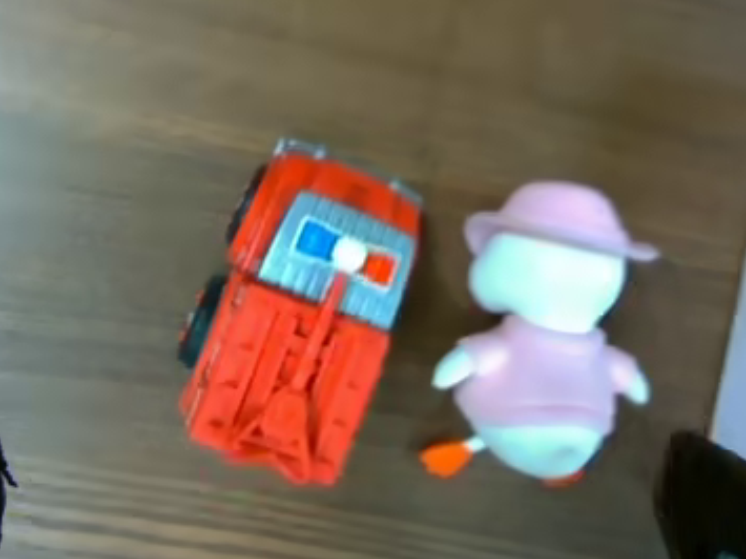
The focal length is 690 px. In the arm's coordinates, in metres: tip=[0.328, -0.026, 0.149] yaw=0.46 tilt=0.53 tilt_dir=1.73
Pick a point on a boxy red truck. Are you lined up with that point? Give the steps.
Boxy red truck: pixel (303, 343)
Going straight down, the gripper lands at: (272, 363)
Gap right in the picture ≈ 0.008 m
Gap up in the picture ≈ 0.006 m
Picture right, in the arm's axes = (cos(yaw), sin(yaw)) = (cos(0.46), sin(0.46)) = (0.896, 0.444)
Picture up, in the arm's axes = (-sin(yaw), cos(yaw)) = (-0.444, 0.896)
Move = gap right × picture right + gap up × picture up = 0.008 × (0.896, 0.444) + 0.006 × (-0.444, 0.896) = (0.005, 0.009) m
Target = tip + move = (0.328, -0.026) + (0.005, 0.009) = (0.333, -0.017) m
Distance to move = √(0.005² + 0.009²) = 0.010 m
Lined up (within 0.02 m)? 0.010 < 0.02, so yes
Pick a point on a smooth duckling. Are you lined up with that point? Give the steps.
Smooth duckling: pixel (539, 349)
Going straight down, the gripper lands at: (272, 363)
Gap right in the picture ≈ 0.092 m
Gap up in the picture ≈ -0.001 m
Picture right, in the arm's axes = (cos(yaw), sin(yaw)) = (cos(0.46), sin(0.46)) = (0.896, 0.444)
Picture up, in the arm's axes = (-sin(yaw), cos(yaw)) = (-0.444, 0.896)
Move = gap right × picture right + gap up × picture up = 0.092 × (0.896, 0.444) + (-0.001) × (-0.444, 0.896) = (0.083, 0.040) m
Target = tip + move = (0.328, -0.026) + (0.083, 0.040) = (0.411, 0.014) m
Distance to move = √(0.083² + 0.040²) = 0.092 m
Lined up (within 0.02 m)? 0.092 ≥ 0.02, so no
